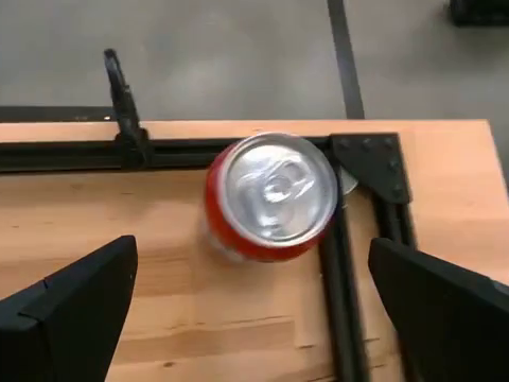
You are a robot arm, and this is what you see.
Ignoring left-right and up-down, how far ahead of the fingers along the approach axis is the red can at (273, 207)? ~0.105 metres
By how much, and which way, is the red can at (273, 207) off to the side of the gripper? 0.017 metres to the right
